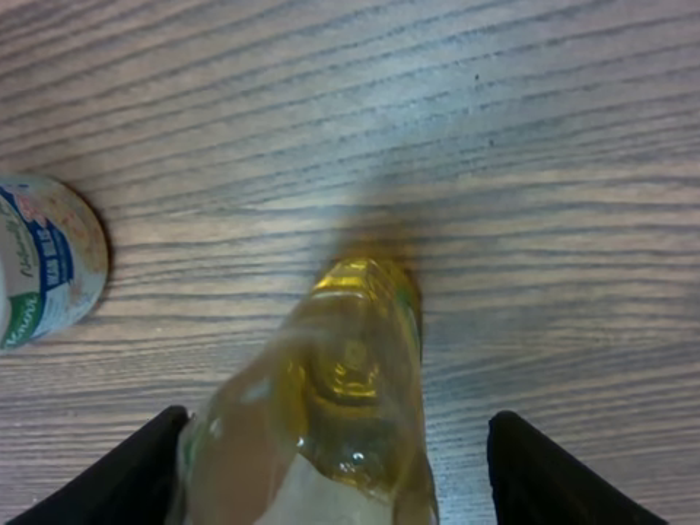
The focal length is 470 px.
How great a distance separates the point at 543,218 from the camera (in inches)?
6.97

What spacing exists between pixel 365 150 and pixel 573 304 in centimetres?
9.9

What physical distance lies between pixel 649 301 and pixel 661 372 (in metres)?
0.03

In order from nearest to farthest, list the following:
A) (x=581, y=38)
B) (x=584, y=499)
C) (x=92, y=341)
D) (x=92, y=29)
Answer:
(x=584, y=499)
(x=581, y=38)
(x=92, y=29)
(x=92, y=341)

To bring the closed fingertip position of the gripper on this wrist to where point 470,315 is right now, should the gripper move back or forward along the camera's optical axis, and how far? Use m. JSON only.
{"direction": "forward", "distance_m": 0.091}

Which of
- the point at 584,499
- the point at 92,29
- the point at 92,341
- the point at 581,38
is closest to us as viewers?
the point at 584,499

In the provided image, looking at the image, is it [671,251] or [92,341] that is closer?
[671,251]

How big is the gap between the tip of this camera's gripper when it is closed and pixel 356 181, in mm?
110

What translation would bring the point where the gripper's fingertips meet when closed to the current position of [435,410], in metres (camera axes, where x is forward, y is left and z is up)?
(0.098, -0.034, -0.026)

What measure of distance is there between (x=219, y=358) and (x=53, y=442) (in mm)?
93

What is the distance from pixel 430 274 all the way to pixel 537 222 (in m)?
0.04

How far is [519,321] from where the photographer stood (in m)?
0.18

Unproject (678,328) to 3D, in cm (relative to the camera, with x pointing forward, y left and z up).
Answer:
(17.7, -12.5, -2.5)

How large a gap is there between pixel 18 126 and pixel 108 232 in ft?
0.19

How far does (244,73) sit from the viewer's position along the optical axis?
0.18 m

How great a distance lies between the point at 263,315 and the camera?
0.20m

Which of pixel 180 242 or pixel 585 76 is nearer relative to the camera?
pixel 585 76

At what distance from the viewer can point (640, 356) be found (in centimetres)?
18.0

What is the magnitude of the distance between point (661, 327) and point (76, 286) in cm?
22.2

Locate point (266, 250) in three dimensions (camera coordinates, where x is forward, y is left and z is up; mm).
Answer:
(192, 34, 5)

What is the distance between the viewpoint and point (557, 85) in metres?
0.17

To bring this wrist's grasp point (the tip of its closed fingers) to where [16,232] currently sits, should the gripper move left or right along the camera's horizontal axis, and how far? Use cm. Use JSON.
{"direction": "left", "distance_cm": 10.8}

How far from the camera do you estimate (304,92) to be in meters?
0.18

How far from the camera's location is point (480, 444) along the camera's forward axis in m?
0.19

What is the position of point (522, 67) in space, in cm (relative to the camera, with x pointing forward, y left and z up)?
(17.0, -6.3, 7.1)

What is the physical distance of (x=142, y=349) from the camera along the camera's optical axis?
0.674 feet
